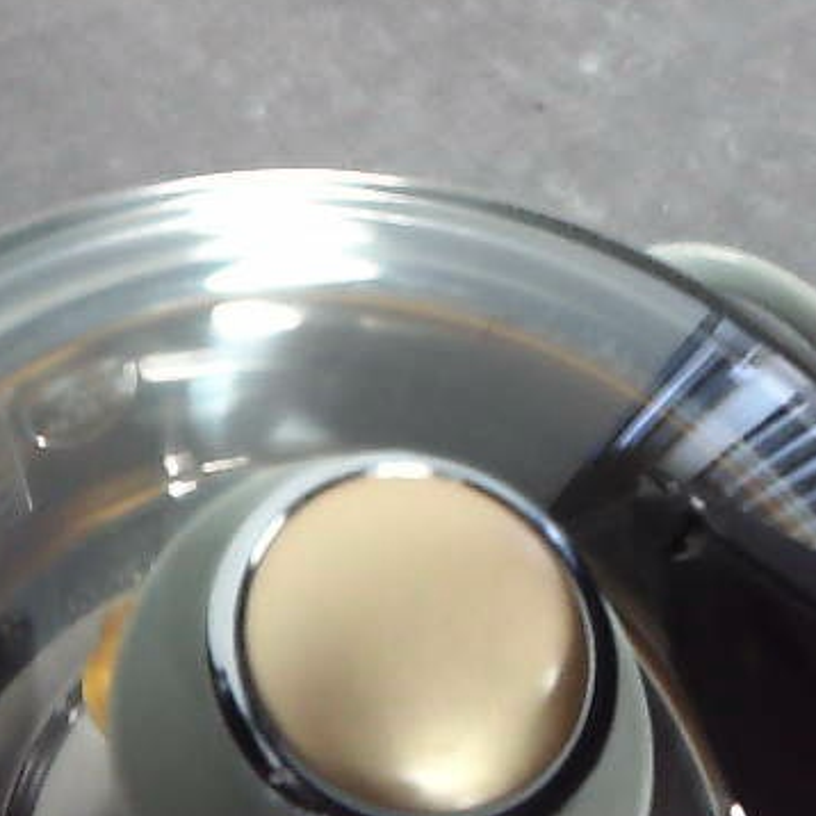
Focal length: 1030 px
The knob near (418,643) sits 1.0 inches from the gripper's fingertips.
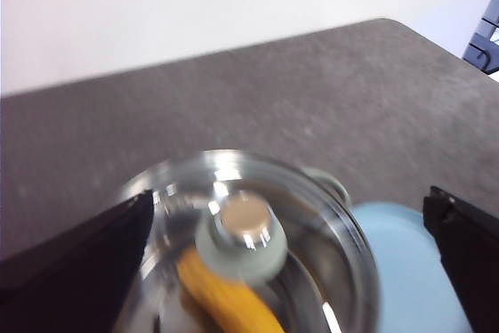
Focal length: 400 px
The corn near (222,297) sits 10.8 inches from the gripper's fingertips.
